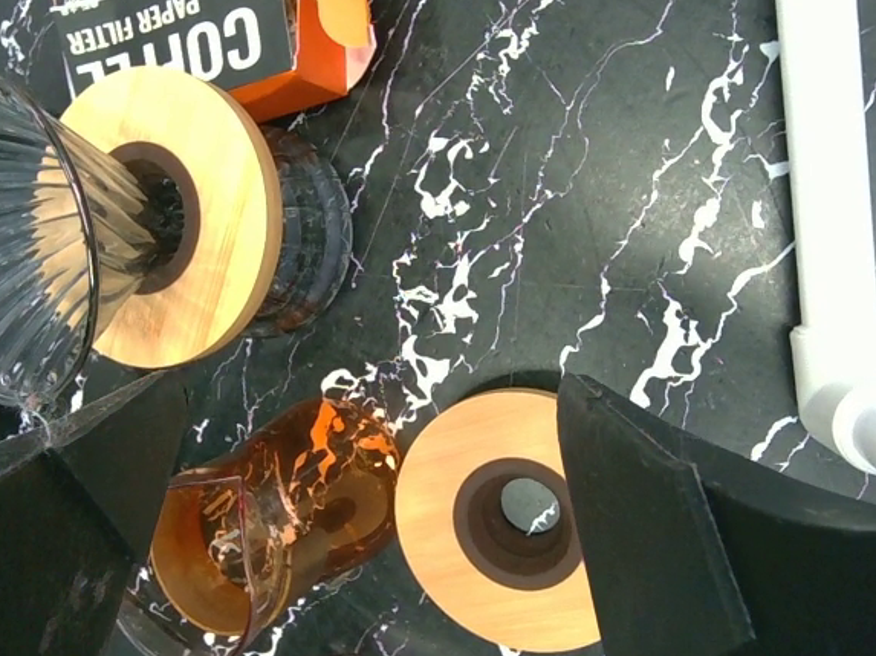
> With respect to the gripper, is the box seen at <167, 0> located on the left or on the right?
Left.
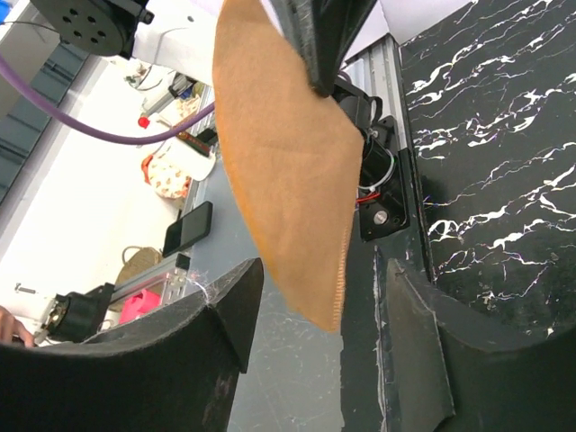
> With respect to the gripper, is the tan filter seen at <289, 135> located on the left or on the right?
Left.
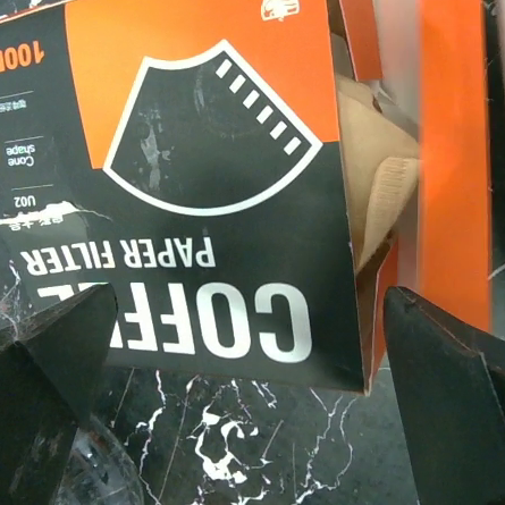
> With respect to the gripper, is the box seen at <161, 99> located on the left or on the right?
Left.
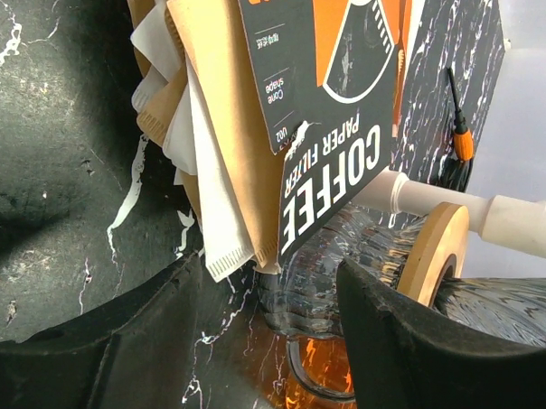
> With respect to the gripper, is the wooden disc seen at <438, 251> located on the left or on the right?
Right.
